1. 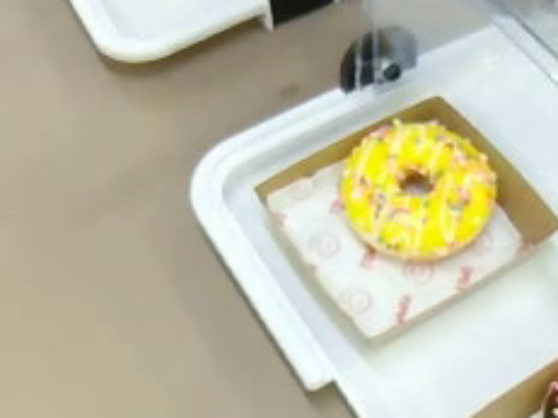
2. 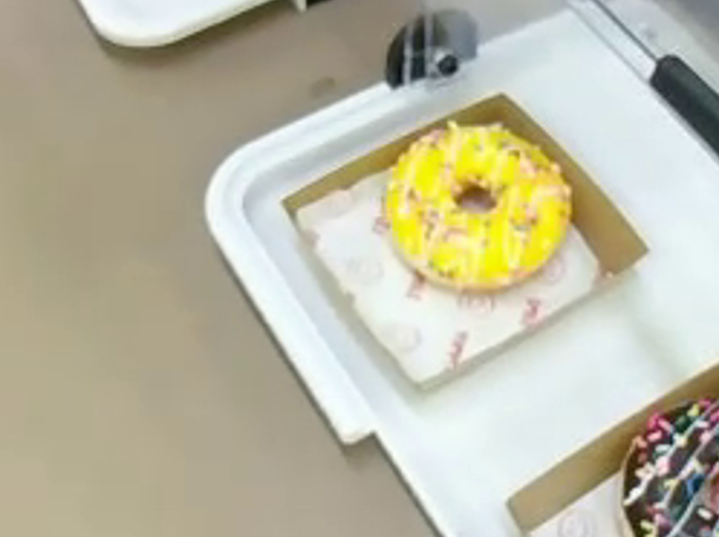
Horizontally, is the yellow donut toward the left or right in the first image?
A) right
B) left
A) right

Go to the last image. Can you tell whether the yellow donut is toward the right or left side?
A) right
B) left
A) right

